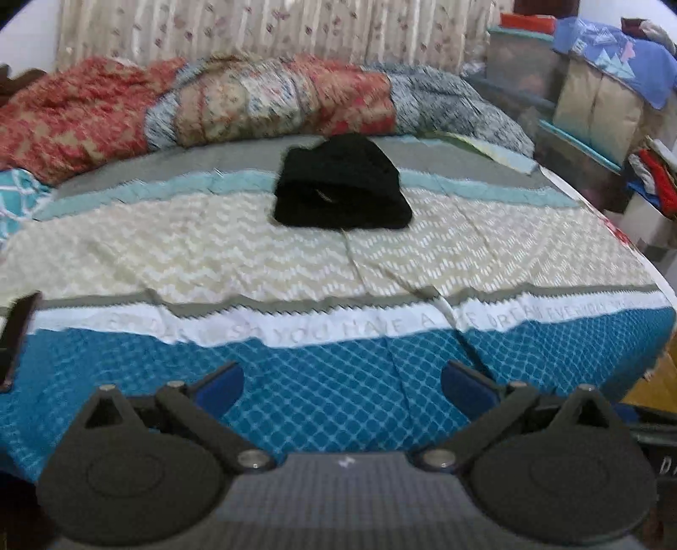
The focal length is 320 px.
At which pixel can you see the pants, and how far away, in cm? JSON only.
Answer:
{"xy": [342, 184], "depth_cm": 43.1}

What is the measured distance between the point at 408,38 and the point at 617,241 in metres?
1.311

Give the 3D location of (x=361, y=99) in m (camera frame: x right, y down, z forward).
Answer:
(0.041, -0.517, 0.742)

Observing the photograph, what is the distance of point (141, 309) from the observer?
296 millimetres

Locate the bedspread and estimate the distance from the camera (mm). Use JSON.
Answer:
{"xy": [339, 406], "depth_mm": 247}

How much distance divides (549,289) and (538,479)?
1.390ft

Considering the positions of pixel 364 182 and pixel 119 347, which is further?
pixel 364 182

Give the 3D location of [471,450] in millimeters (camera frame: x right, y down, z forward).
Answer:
(28, 36, 62)

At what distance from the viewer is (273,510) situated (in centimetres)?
4.8

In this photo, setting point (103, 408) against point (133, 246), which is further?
point (133, 246)

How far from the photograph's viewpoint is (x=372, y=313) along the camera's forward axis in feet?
1.107

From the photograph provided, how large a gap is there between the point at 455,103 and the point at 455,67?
0.717 meters

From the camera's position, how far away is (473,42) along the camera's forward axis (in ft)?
3.766

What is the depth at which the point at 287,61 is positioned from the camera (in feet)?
2.876

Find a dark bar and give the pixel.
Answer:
(17,334)

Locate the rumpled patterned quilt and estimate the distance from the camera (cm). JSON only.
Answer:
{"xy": [212, 106], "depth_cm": 63.9}

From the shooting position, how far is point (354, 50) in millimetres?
1167

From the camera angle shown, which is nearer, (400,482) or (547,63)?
(400,482)

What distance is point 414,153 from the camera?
0.750m

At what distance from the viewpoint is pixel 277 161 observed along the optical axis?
631 mm

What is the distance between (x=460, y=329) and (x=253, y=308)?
0.220 meters
